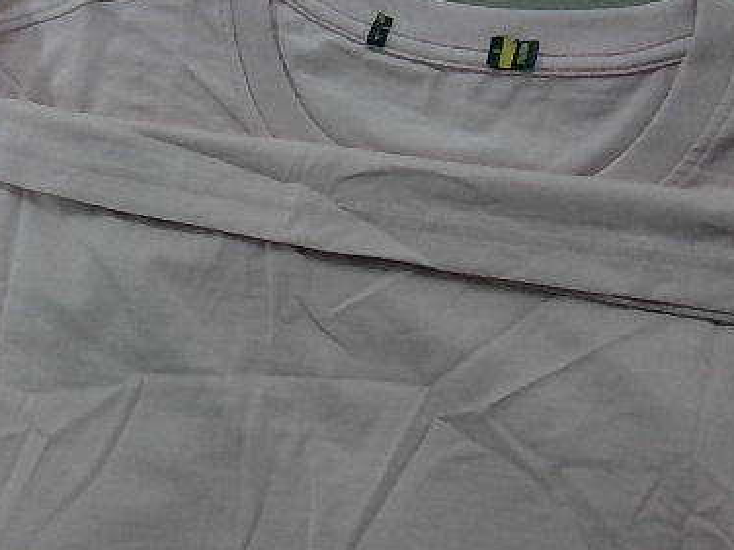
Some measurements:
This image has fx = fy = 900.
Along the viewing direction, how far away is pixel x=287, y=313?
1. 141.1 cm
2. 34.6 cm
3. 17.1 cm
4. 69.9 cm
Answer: 2
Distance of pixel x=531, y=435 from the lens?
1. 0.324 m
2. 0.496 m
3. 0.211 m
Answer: 1
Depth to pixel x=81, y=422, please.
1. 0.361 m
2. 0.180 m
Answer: 1
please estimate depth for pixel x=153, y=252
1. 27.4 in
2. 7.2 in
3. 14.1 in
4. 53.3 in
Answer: 3
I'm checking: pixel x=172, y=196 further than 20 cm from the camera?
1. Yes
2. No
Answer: 1
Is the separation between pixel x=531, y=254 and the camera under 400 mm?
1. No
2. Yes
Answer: 2
